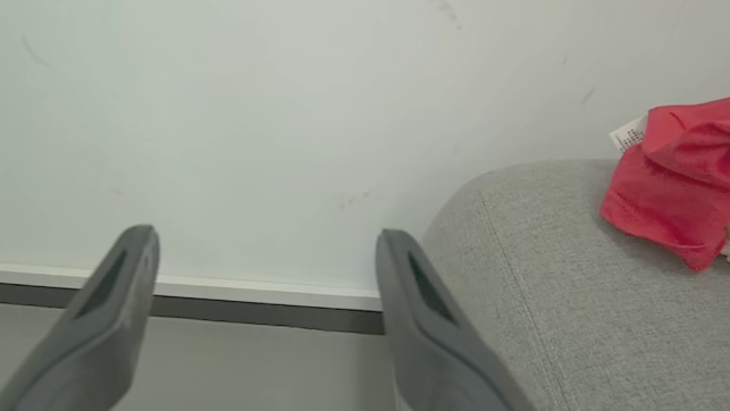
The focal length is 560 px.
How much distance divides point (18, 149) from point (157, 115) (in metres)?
0.183

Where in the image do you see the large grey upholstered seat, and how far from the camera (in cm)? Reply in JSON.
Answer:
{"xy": [685, 404], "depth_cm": 27.3}

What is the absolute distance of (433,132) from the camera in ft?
2.035

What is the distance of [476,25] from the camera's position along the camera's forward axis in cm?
56.3

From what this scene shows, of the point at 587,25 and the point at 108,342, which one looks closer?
the point at 108,342

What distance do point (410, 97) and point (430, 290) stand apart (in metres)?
0.520

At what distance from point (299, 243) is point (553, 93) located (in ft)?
1.088

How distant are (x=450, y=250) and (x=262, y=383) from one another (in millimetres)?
348

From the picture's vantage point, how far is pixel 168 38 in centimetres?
54.6

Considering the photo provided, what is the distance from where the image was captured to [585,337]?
31.7cm

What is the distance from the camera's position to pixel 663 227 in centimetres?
35.1

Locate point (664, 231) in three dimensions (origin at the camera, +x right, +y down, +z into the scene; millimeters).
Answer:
(171, 15, 349)

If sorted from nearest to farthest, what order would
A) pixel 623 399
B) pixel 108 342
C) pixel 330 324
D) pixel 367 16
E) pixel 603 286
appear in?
1. pixel 108 342
2. pixel 623 399
3. pixel 603 286
4. pixel 367 16
5. pixel 330 324

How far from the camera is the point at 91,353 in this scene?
7.3 cm

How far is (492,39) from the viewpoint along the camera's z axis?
571mm

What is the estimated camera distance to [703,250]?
0.331 meters

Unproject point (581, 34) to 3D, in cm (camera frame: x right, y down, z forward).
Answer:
(20.6, -16.6, 57.4)

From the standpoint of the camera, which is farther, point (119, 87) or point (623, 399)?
point (119, 87)
